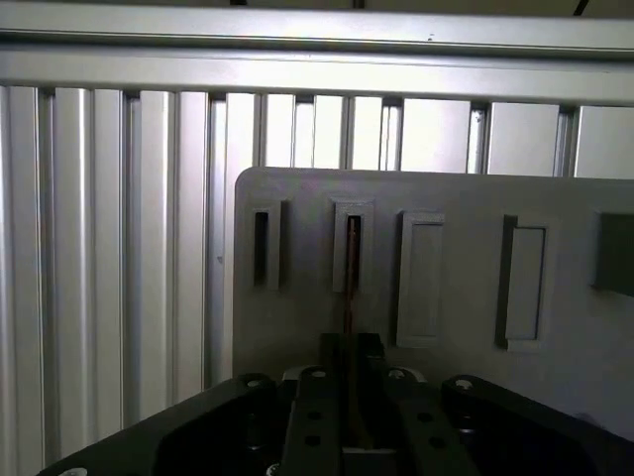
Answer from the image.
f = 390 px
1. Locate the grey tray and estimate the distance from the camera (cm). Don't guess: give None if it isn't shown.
column 446, row 197, 16.8 centimetres
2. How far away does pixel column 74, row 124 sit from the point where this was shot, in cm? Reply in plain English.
About 17.9 centimetres from the camera.
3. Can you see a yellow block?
no
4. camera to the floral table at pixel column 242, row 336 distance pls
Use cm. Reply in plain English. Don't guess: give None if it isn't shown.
None
